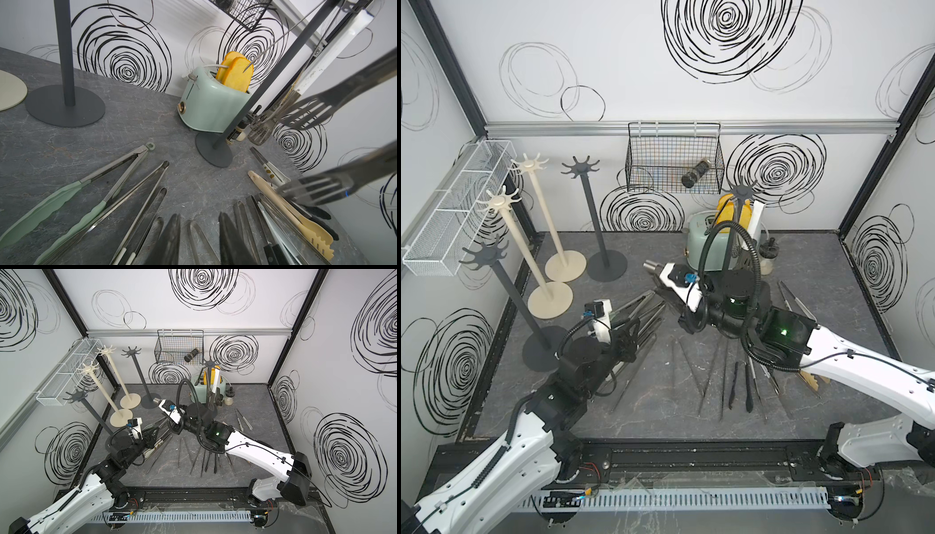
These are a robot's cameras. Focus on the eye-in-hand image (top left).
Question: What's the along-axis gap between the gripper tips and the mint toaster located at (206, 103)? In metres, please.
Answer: 0.36 m

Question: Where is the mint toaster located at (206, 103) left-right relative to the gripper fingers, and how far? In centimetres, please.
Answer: right 2 cm

